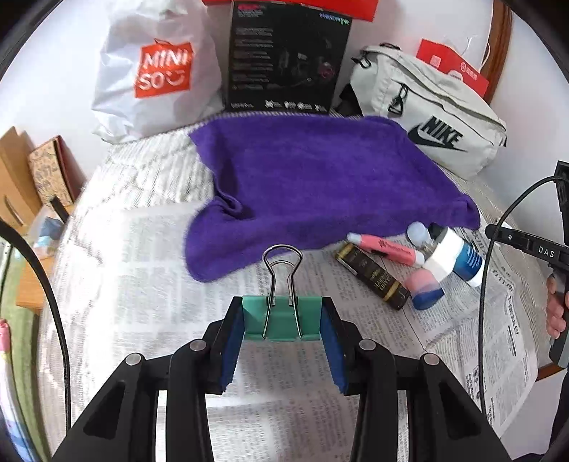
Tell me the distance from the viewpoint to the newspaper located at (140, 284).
15.4 centimetres.
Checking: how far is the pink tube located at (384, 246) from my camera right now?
19.8 centimetres.
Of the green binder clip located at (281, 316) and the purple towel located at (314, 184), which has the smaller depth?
The green binder clip.
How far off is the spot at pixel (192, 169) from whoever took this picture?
25.8 centimetres.
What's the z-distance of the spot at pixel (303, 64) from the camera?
32.1 centimetres.
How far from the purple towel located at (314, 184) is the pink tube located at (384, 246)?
10.7 centimetres.
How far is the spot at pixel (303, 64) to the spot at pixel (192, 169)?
28.0 centimetres.
